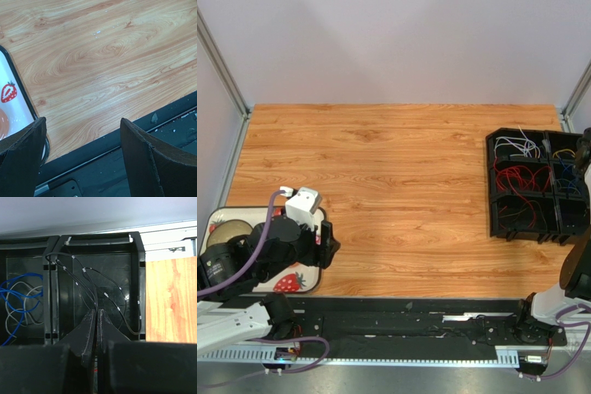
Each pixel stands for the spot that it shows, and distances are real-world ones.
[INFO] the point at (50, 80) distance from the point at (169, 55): 11.1 in
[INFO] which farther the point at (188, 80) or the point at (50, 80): The point at (188, 80)
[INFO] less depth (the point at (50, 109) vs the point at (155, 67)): The point at (50, 109)
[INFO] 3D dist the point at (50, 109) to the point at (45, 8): 8.6 in
